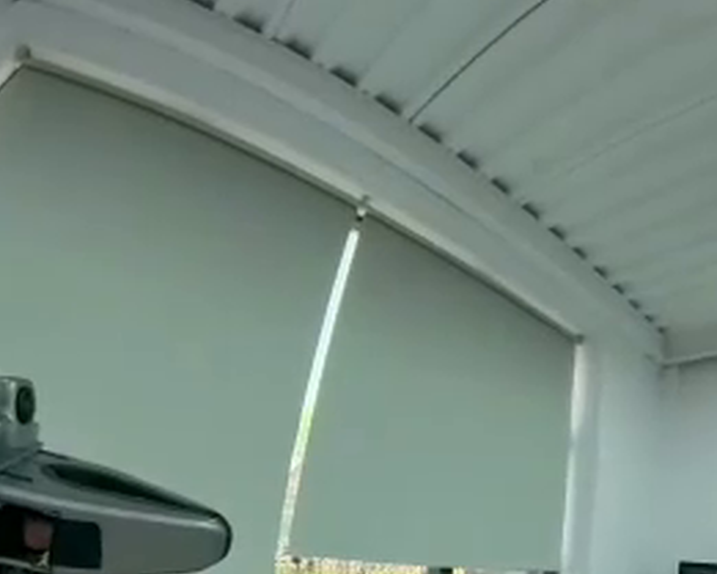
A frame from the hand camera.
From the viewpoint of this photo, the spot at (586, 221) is 2.6 m away.
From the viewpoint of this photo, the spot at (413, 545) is 1.8 m away.
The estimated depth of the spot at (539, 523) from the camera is 2.2 m.
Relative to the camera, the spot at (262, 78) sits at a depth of 2.1 m.
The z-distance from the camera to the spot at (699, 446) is 2.7 m.
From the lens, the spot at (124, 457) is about 1.5 m away.
